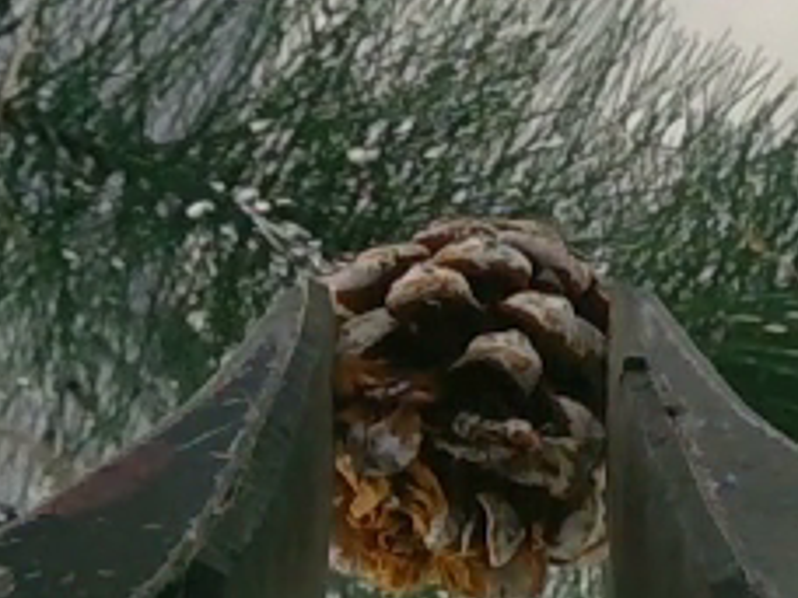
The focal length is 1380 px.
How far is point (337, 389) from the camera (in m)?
0.12
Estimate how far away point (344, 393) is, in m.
0.11
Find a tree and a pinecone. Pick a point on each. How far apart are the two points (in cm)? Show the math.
Tree: pixel (155, 68), depth ≈ 19.3 cm
Pinecone: pixel (474, 330), depth ≈ 13.9 cm
Difference across the image ≈ 5.5 cm
Depth difference = 19.3 - 13.9 = 5.4 cm
Straight-line distance = √(difference across the image² + depth difference²) = √(5.5² + 5.4²) = 7.7 cm
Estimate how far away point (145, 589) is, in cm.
7.2
